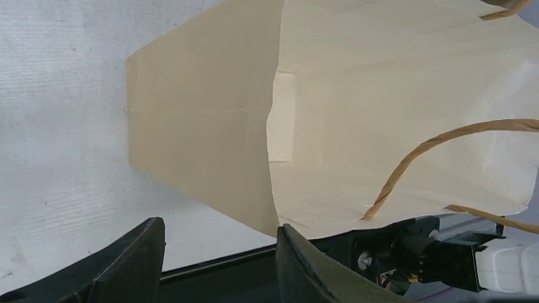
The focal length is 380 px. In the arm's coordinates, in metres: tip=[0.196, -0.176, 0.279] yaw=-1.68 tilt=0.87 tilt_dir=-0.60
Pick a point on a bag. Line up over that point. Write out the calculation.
Bag: pixel (344, 104)
Going straight down, the gripper lands at: (103, 167)
Offset right in the image ≈ 0.226 m
Offset up in the image ≈ 0.066 m
Image right, in the arm's axes = (cos(yaw), sin(yaw)) = (cos(-1.68), sin(-1.68)) = (-0.109, -0.994)
Image up, in the arm's axes = (-sin(yaw), cos(yaw)) = (0.994, -0.109)
Move = offset right * image right + offset up * image up = 0.226 * (-0.109, -0.994) + 0.066 * (0.994, -0.109) = (0.041, -0.232) m
Goal = tip + move = (0.196, -0.176) + (0.041, -0.232) = (0.237, -0.408) m
Length of the move = sqrt(0.041^2 + (-0.232)^2) = 0.236 m
Lined up already (within 0.02 m)? 0.236 >= 0.02, so no
